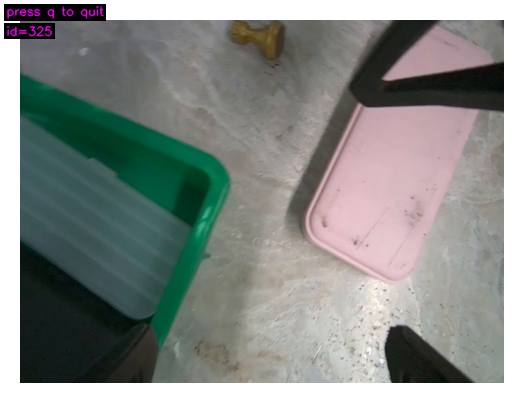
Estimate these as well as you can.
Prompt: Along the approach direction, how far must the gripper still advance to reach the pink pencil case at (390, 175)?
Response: 111 millimeters

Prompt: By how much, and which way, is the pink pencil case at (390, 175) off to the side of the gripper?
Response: 90 millimeters right

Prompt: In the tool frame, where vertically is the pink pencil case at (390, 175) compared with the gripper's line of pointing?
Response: 18 millimeters up

